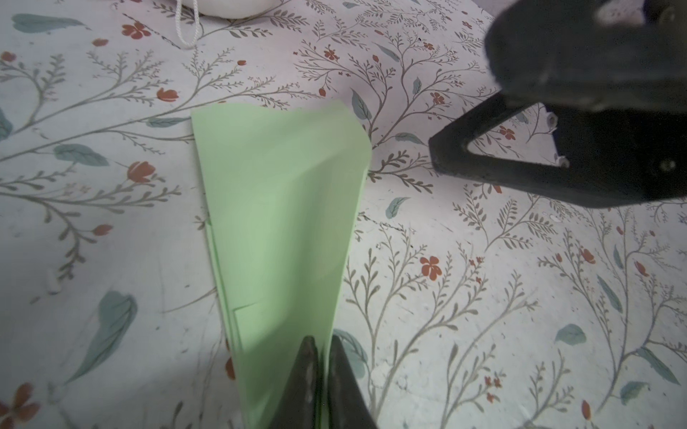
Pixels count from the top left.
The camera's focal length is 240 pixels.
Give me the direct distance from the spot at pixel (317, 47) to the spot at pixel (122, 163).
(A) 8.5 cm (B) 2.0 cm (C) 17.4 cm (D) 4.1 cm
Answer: C
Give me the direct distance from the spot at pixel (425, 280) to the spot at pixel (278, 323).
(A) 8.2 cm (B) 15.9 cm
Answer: A
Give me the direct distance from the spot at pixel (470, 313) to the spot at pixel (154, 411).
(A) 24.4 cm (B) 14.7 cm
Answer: B
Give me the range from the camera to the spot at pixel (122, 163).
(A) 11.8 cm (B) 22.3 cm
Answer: A
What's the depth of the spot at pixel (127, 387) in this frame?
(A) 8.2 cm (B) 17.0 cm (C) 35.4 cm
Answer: A
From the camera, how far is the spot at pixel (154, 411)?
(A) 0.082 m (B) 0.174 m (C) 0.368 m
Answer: A
